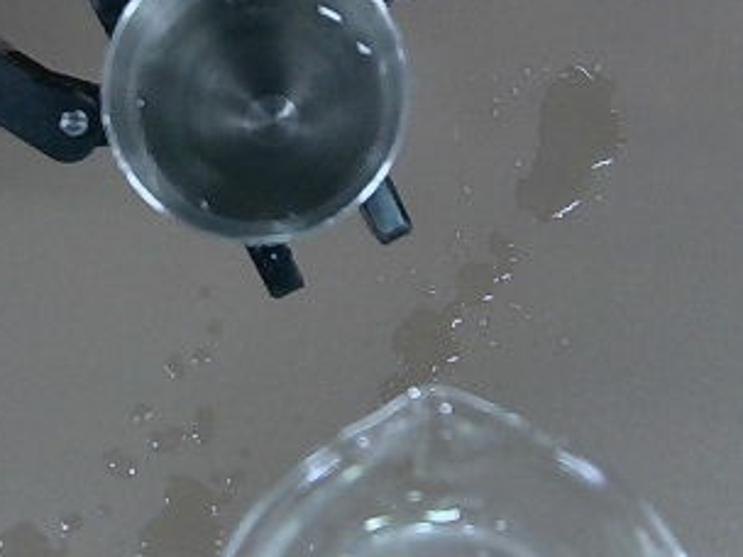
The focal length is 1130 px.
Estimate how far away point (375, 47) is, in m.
0.177
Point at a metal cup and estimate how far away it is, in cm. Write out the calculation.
Location: (252, 67)
Edge pixels: (103, 91), (406, 91)
Apparent size = 406 − 103 = 303 px
True size ≈ 4.7 cm
Distance = focal length × true size ÷ apparent size = 1130 × 4.7 ÷ 303 = 17.5 cm
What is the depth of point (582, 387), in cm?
41.9
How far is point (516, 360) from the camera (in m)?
0.420
